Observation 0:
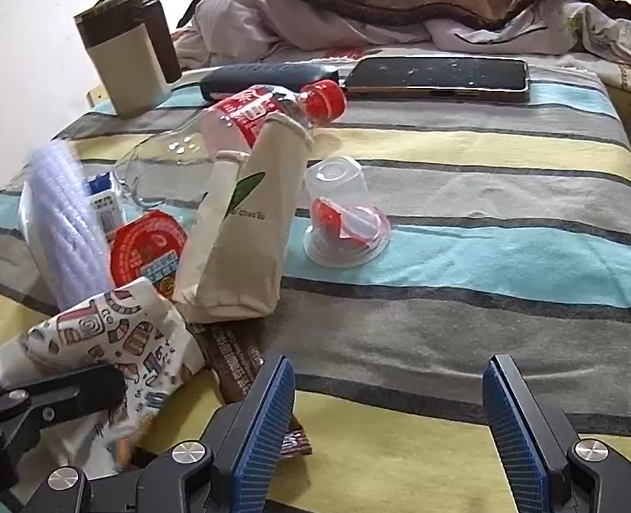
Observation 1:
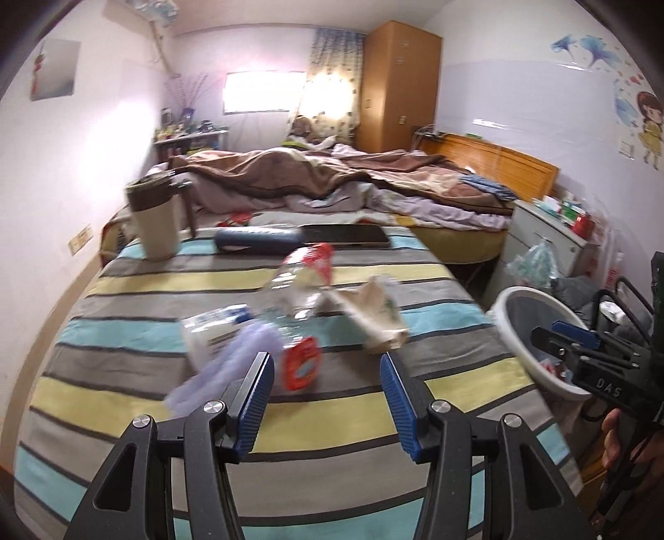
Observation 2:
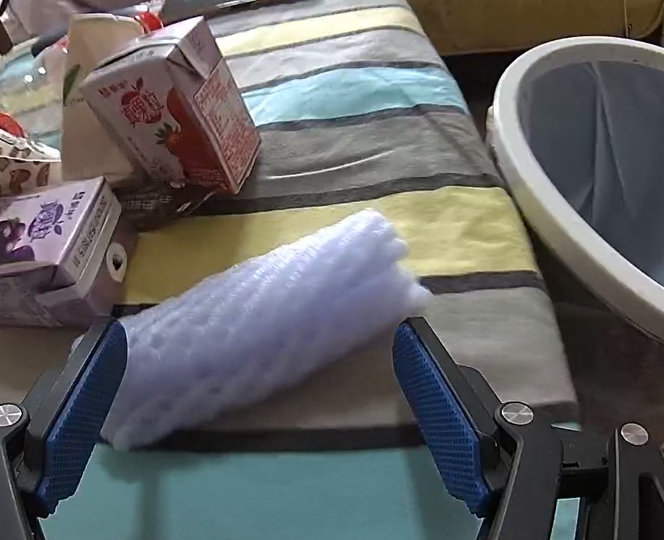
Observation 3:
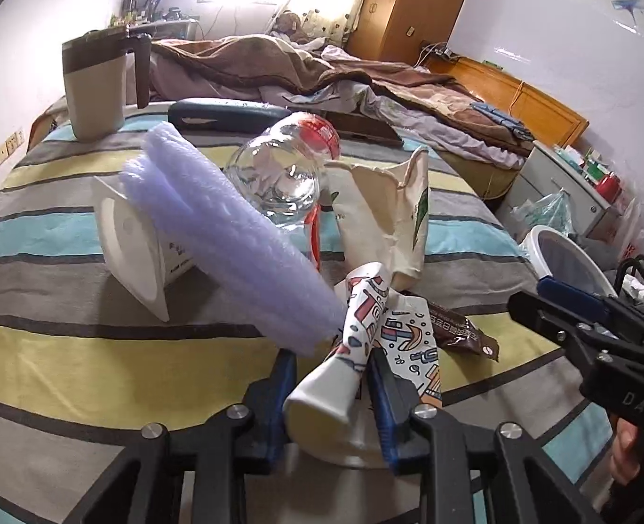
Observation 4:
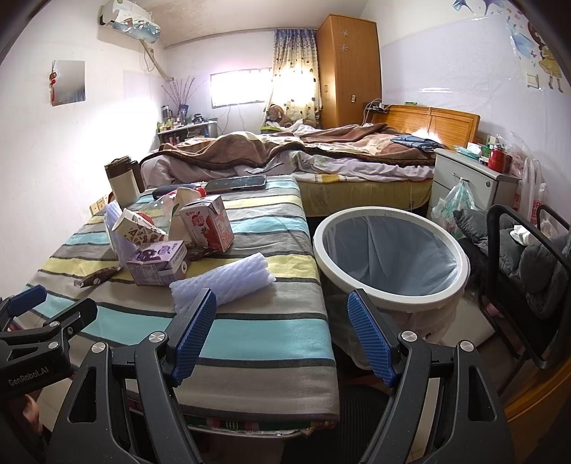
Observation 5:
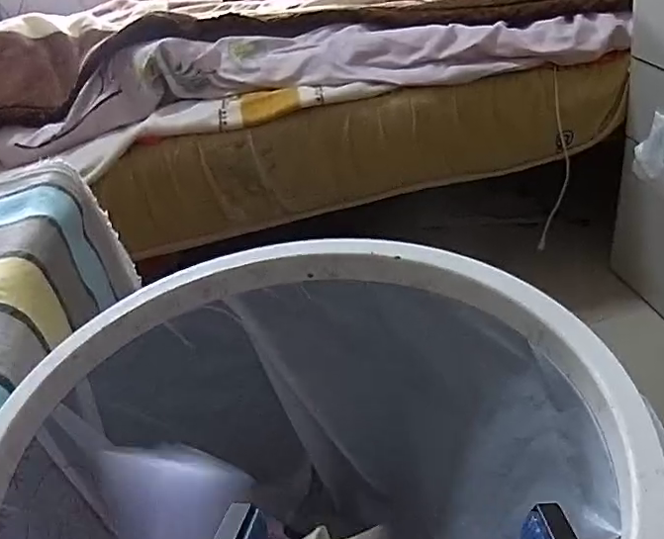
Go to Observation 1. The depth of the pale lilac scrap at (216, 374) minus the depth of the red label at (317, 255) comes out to -11.1 centimeters.
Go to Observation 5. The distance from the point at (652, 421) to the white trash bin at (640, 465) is 1.8 centimeters.
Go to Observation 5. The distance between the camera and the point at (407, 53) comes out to 84.2 centimeters.
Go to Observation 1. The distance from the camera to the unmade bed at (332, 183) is 87.2 centimeters.
